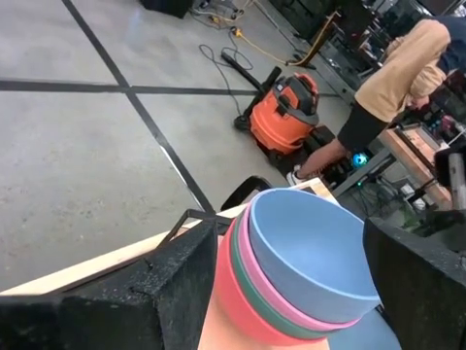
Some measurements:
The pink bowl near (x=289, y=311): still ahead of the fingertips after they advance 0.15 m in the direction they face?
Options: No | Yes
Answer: No
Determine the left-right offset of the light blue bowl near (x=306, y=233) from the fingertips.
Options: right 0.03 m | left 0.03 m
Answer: right 0.03 m
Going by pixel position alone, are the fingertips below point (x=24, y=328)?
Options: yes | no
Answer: no
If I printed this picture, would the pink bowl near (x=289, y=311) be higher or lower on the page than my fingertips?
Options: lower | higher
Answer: lower
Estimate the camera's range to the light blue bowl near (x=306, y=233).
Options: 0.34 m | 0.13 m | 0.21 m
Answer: 0.34 m
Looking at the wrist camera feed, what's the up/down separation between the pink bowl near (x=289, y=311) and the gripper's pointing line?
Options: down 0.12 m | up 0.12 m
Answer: down 0.12 m
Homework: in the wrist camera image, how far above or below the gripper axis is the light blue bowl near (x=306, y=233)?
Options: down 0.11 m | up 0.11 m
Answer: down 0.11 m
